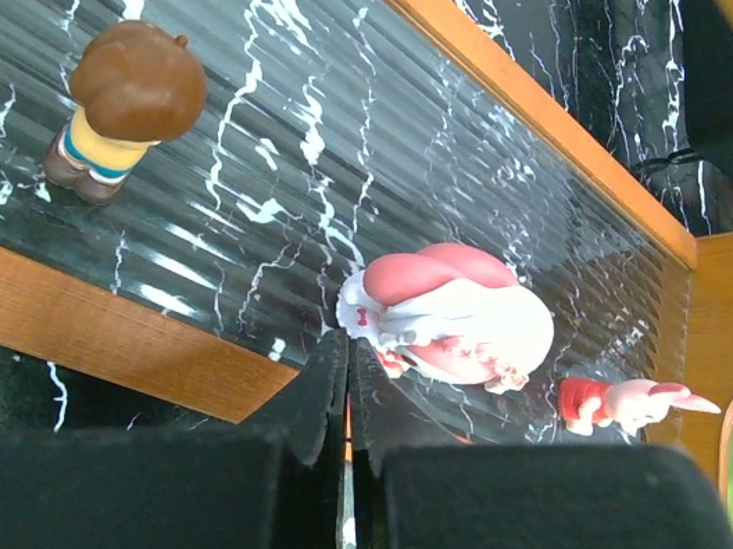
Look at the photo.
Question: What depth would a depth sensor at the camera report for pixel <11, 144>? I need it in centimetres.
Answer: Roughly 14.2cm

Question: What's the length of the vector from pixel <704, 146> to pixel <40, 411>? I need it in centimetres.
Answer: Roughly 39.0cm

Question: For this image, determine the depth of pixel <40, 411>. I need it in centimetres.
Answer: Roughly 13.8cm

